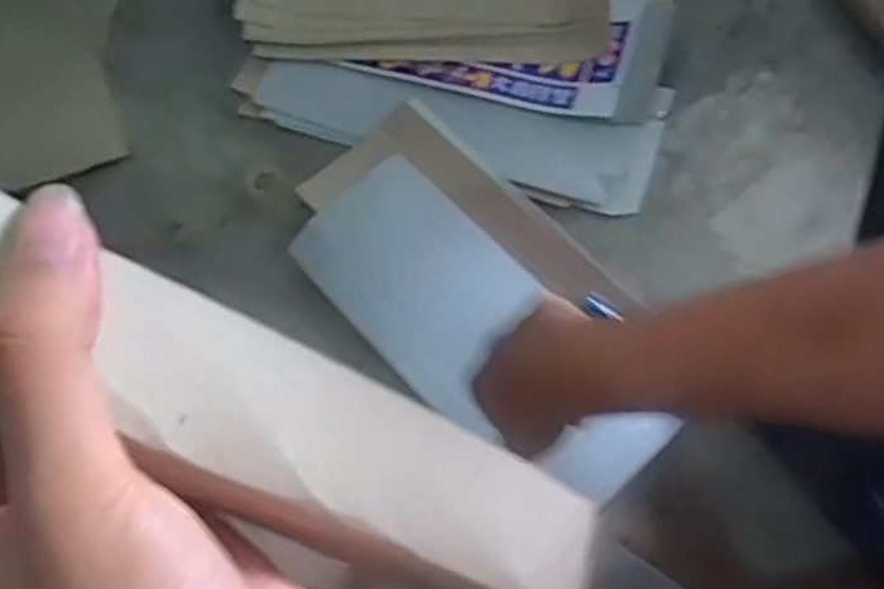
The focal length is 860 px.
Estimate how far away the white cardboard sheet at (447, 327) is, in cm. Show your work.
Endpoints: (335, 196), (625, 483)
True size: about 37.3 cm
Apparent size = sqrt((625 - 335)^2 + (483 - 196)^2) = 408 px
Distance from the camera = focal length * true size / apparent size = 860 * 37.3 / 408 = 78.6 cm
